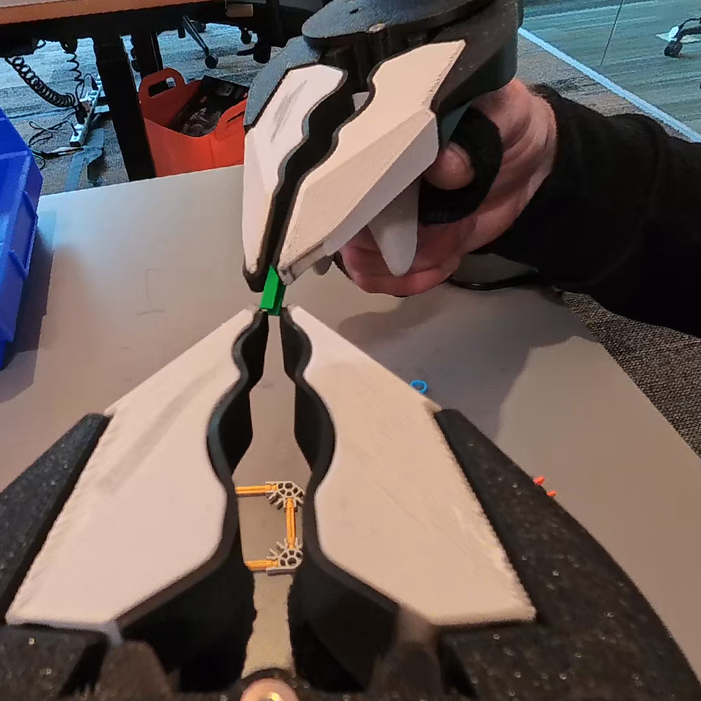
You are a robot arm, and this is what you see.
Estimate depth: the surface at <584, 20>.
A: 309.4 cm
B: 220.6 cm
C: 433.9 cm

A

Is the surface at <164, 644> farther from the camera than the surface at <654, 214>, or is it the other way around?
A: the surface at <654, 214>
B: the surface at <164, 644>

A

How far away from the viewer does the surface at <22, 572> sit?
A: 9.6 cm
B: 6.2 cm

B

Can you measure the surface at <164, 644> to the surface at <654, 214>?
A: 18.4 cm
B: 30.0 cm

B

